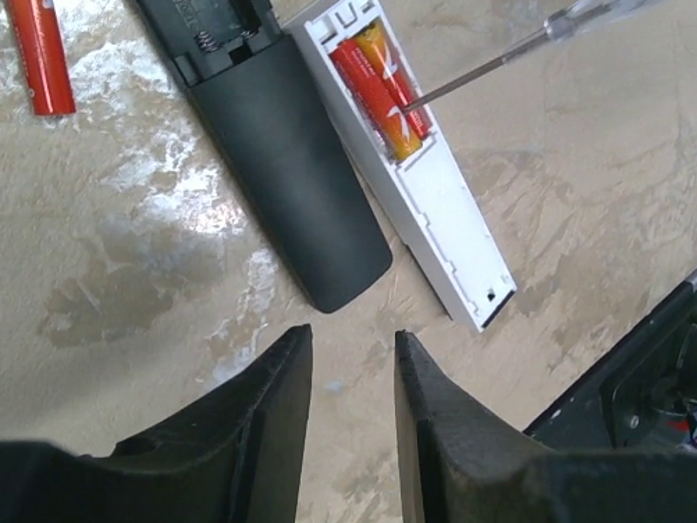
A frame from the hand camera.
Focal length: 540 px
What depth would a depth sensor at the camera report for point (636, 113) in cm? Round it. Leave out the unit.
32
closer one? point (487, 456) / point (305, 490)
point (487, 456)
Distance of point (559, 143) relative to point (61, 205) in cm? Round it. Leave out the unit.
24
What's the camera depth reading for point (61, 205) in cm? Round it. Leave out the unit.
16
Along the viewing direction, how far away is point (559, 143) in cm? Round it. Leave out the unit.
28
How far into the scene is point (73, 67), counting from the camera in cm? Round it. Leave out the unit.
15
